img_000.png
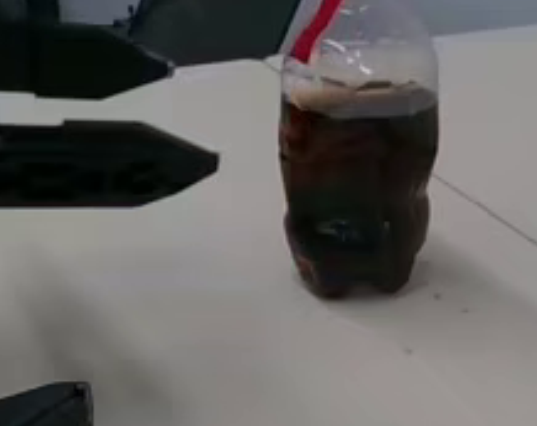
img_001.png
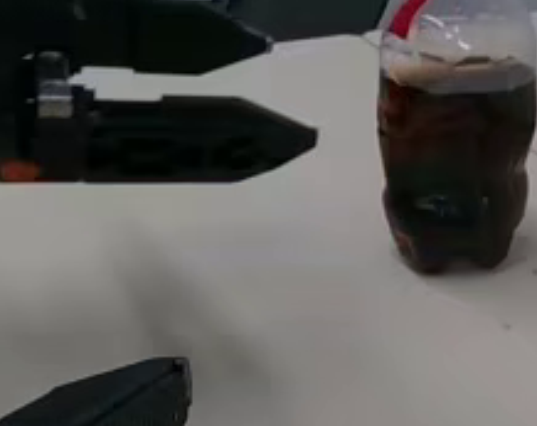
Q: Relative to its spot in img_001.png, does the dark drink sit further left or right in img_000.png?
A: Left
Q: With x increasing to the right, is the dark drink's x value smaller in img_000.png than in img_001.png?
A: Yes
